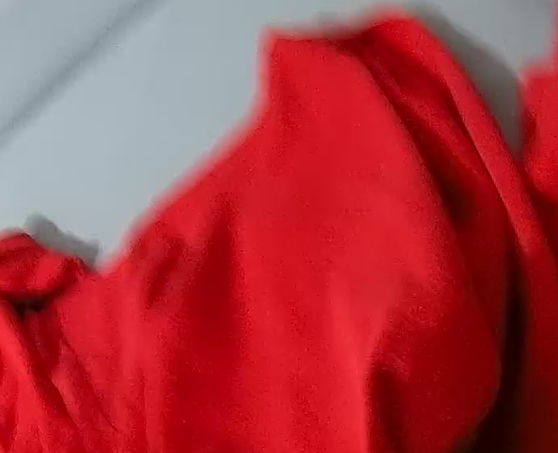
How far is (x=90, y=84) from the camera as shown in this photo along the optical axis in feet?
1.645

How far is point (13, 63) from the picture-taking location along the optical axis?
2.056 feet

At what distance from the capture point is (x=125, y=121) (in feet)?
1.384

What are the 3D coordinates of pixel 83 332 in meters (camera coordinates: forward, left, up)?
(0.334, 0.116, -0.058)

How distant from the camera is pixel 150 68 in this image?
1.412 ft

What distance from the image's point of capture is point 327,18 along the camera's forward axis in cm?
31.7

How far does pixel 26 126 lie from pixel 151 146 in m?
0.280

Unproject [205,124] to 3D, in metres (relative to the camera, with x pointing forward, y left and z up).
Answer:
(0.345, 0.044, 0.060)

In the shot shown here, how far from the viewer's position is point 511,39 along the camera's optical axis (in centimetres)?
23.6

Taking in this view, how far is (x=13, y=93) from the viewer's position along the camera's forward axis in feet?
2.148

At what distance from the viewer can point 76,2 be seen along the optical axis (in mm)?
563

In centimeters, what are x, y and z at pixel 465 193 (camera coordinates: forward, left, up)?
(18.0, -5.8, 1.1)

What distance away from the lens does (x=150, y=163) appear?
36.9 centimetres
